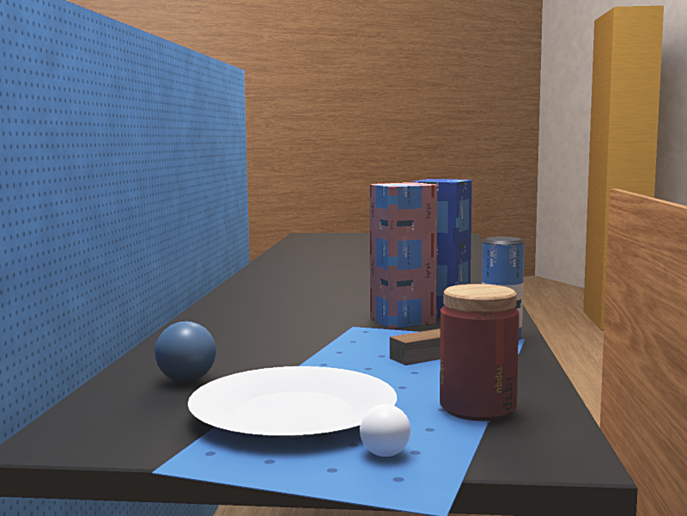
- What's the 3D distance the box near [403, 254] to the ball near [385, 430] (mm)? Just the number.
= 478
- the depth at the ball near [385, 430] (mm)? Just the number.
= 632
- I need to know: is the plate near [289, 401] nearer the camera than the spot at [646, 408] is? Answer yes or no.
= yes
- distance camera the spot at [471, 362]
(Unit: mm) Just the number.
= 719
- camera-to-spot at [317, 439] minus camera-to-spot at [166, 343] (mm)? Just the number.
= -145
